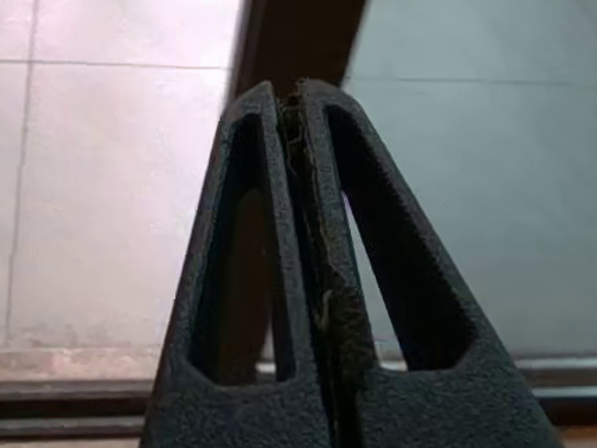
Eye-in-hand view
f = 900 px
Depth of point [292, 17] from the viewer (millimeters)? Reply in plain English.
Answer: From where the picture was taken, point [292, 17] is about 712 mm away.
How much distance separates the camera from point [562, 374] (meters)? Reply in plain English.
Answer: Point [562, 374] lies at roughly 1.284 m from the camera.
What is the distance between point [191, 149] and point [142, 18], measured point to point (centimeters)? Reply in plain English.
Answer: The distance separating point [191, 149] and point [142, 18] is roughly 41.2 cm.
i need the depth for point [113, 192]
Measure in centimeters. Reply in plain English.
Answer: Point [113, 192] has a depth from the camera of 156.2 cm.
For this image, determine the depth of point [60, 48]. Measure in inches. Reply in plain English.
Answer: The distance between the lens and point [60, 48] is 70.4 in.
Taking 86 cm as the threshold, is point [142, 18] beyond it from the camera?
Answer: Yes
